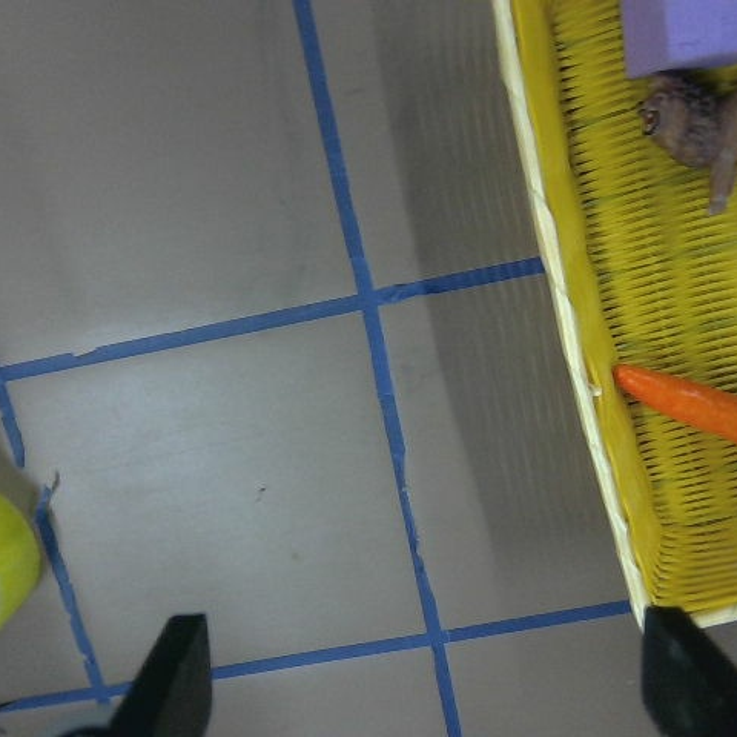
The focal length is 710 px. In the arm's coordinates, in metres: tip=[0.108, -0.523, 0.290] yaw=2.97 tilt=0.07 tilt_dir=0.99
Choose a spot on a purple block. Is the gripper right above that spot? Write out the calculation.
Purple block: pixel (670, 34)
Where the gripper would land: (404, 385)
Error right in the picture ≈ 0.127 m
Error up in the picture ≈ 0.181 m
Picture right, in the arm's axes = (cos(yaw), sin(yaw)) = (cos(2.97), sin(2.97)) = (-0.985, 0.171)
Picture up, in the arm's axes = (-sin(yaw), cos(yaw)) = (-0.171, -0.985)
Move = error right × picture right + error up × picture up = 0.127 × (-0.985, 0.171) + 0.181 × (-0.171, -0.985) = (-0.156, -0.157) m
Goal = tip + move = (0.108, -0.523) + (-0.156, -0.157) = (-0.048, -0.680) m
Length of the move = √((-0.156)² + (-0.157)²) = 0.221 m
Lined up (within 0.02 m)? 0.221 ≥ 0.02, so no
